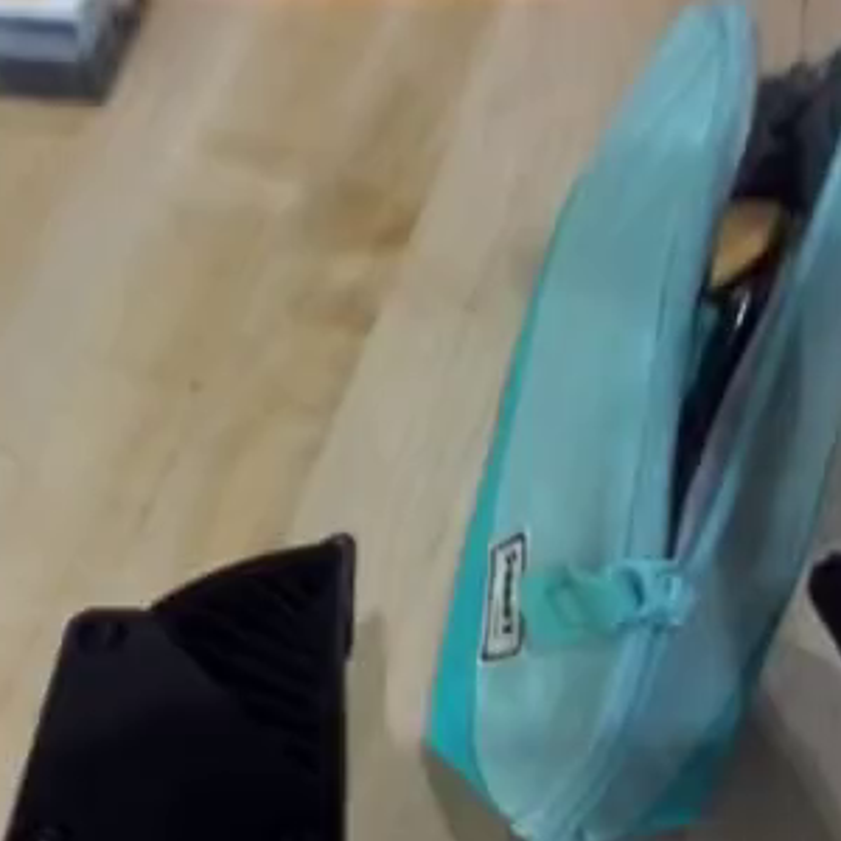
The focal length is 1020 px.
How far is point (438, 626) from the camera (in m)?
0.303
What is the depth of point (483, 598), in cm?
27.2
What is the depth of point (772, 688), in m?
0.287
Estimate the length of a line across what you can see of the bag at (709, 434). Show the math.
Actual span ≈ 9.0 cm
Endpoints: (508, 380), (828, 466)
Span in the image = √((828 - 508)² + (466 - 380)²) = 331 px
